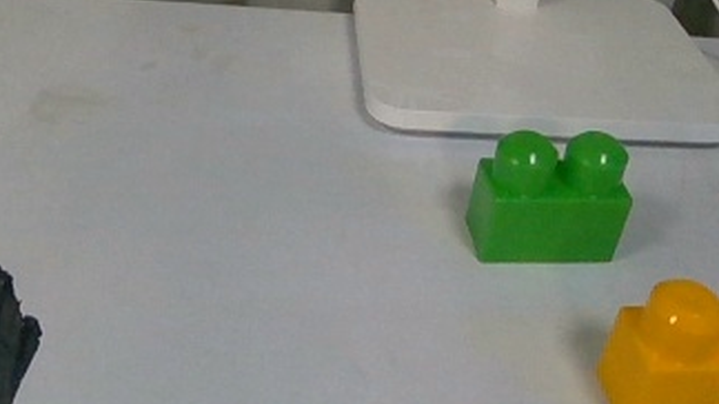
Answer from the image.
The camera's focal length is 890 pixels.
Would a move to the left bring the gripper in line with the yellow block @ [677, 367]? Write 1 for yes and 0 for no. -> 0
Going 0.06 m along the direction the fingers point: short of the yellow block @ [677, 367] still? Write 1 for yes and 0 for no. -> 1
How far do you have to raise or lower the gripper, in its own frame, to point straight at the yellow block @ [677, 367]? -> down 0.158 m
